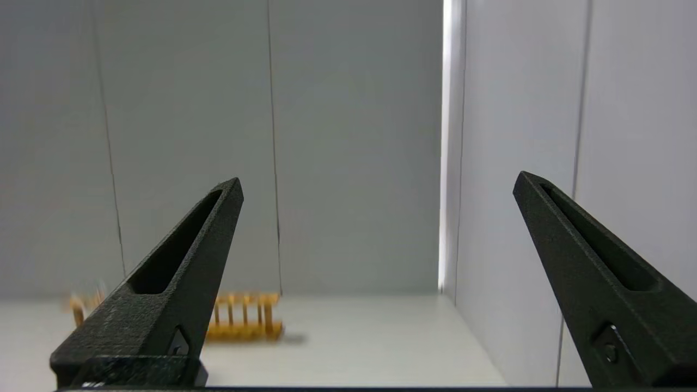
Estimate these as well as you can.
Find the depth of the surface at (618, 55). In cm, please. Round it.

32 cm

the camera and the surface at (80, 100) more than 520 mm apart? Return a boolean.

True

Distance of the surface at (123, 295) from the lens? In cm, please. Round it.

7 cm

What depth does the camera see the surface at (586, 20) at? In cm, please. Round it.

37 cm

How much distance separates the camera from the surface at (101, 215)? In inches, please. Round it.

34 in

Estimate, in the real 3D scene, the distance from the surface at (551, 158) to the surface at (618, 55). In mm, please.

136 mm

